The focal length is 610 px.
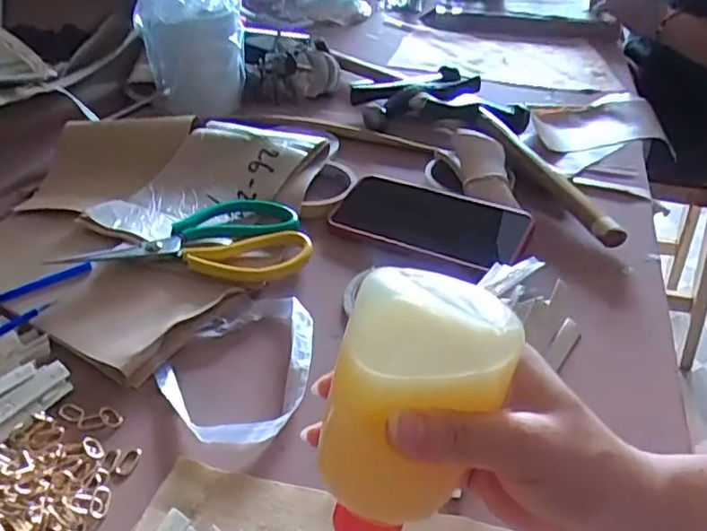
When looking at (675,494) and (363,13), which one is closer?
(675,494)

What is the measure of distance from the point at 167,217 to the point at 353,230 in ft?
0.527

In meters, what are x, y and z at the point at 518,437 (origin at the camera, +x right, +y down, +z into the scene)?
(0.063, 0.065, 0.232)

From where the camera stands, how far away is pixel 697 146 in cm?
93.8

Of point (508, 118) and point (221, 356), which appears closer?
point (221, 356)

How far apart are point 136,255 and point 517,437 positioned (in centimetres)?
33.2

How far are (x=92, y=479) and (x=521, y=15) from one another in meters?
0.949

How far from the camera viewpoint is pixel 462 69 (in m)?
0.887

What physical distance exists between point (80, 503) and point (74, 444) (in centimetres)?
4.1

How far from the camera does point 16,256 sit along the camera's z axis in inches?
19.01

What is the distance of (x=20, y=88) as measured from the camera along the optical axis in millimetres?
620

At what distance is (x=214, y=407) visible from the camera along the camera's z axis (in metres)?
0.378

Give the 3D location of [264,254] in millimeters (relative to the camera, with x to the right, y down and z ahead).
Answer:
(-73, -9, 502)

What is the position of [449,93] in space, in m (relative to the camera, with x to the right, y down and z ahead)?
(0.111, -0.199, 0.707)

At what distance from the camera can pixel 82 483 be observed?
1.102ft

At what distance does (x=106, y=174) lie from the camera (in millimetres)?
620

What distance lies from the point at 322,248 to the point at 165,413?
19.2 centimetres

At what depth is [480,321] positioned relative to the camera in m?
0.229

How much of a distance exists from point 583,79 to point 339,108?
354 millimetres

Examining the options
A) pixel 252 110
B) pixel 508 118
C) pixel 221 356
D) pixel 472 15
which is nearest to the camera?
pixel 221 356

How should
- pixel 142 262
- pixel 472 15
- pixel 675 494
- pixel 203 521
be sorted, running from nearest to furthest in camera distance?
1. pixel 675 494
2. pixel 203 521
3. pixel 142 262
4. pixel 472 15

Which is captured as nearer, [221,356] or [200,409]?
[200,409]

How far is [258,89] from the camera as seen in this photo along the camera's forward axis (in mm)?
755
